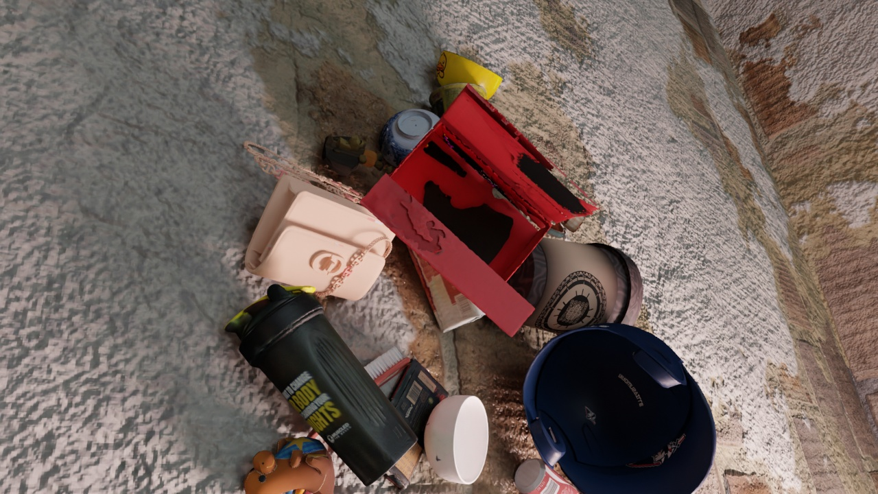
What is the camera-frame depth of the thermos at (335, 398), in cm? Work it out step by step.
Edge pixels: (268, 287), (407, 484)
Physical size across the line of sight ≈ 25.2 cm
Size in the image = √((407 - 268)² + (484 - 287)²) = 241 px
Focal length ≈ 630 px
Distance from the camera = focal length × physical size / size in the image = 630 × 25.2 / 241 = 65.9 cm
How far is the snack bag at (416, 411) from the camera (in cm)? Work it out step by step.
Edge pixels: (431, 374), (385, 476)
Physical size across the line of sight ≈ 13.8 cm
Size in the image = √((431 - 385)² + (476 - 374)²) = 112 px
Distance from the camera = focal length × physical size / size in the image = 630 × 13.8 / 112 = 77.6 cm
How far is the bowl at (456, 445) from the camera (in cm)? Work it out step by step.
Edge pixels: (456, 394), (456, 483)
Physical size across the line of sight ≈ 11.1 cm
Size in the image = 483 - 394 = 89 px
Distance from the camera = focal length × physical size / size in the image = 630 × 11.1 / 89 = 78.6 cm
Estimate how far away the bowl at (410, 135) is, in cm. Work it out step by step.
Edge pixels: (429, 110), (384, 160)
Physical size across the line of sight ≈ 10.0 cm
Size in the image = √((429 - 384)² + (160 - 110)²) = 67 px
Distance from the camera = focal length × physical size / size in the image = 630 × 10.0 / 67 = 94.0 cm
